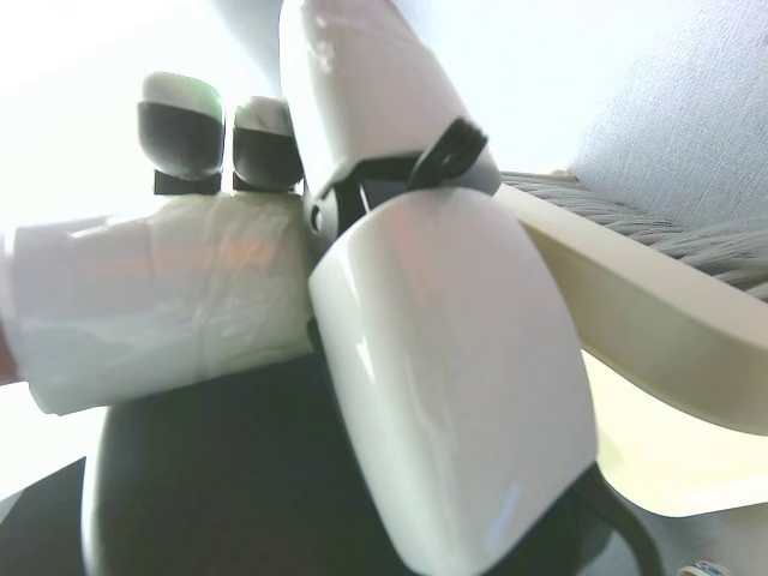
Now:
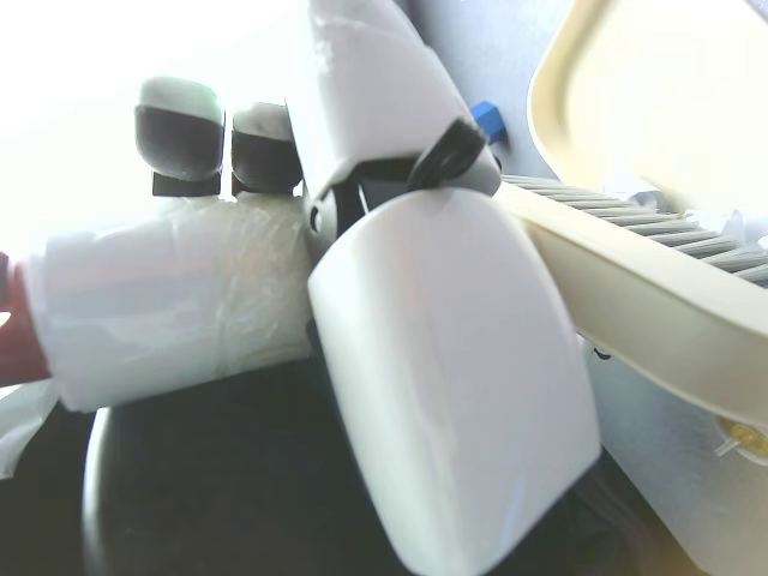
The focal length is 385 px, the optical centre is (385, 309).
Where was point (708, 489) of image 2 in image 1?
out of view
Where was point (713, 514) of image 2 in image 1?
out of view
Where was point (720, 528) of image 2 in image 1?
out of view
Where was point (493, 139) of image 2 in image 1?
hidden
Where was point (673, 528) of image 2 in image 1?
out of view
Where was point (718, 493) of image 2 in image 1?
out of view
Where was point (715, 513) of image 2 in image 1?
out of view
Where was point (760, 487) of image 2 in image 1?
out of view
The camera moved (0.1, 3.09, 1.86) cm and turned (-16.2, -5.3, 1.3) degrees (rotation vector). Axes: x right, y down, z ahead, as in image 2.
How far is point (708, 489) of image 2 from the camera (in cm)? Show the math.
Same point in image 1: out of view, so can't triangulate
Depth ≈ 34.0 cm
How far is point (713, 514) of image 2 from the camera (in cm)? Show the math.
Same point in image 1: out of view, so can't triangulate
Depth ≈ 35.8 cm
